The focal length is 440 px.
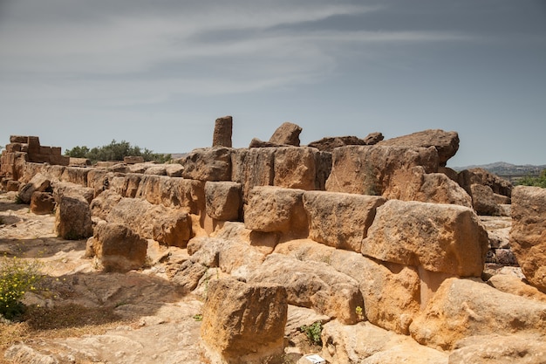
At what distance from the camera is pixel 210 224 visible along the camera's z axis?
7.51 metres

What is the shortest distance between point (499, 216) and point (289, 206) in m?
3.74

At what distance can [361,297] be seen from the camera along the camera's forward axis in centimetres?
436

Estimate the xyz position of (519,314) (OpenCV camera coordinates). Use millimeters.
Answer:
(1748, 940, 3135)

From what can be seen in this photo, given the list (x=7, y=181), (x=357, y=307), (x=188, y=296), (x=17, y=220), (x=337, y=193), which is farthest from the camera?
(x=7, y=181)

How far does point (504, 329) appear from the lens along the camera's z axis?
125 inches

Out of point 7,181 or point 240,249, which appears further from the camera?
point 7,181

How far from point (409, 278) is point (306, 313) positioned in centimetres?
117

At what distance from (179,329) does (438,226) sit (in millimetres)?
3069

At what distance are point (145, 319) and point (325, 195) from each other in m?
2.63

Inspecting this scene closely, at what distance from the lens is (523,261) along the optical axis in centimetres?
346

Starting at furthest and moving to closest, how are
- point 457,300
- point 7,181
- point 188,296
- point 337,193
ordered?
point 7,181
point 188,296
point 337,193
point 457,300

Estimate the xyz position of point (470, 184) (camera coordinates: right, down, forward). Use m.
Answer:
(2.89, 0.04, 6.46)

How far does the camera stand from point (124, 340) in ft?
15.3

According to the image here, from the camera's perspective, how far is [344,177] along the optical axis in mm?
5352

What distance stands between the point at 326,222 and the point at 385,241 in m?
1.03

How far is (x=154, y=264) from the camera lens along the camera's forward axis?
24.4ft

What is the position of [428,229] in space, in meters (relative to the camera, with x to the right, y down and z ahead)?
(1.35, 0.41, 3.83)

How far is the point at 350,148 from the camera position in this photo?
5.30 m

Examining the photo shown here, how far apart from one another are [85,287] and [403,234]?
4.73m

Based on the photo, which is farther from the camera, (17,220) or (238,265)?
(17,220)

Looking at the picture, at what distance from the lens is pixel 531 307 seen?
3.13 metres

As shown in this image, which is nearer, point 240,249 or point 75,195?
point 240,249
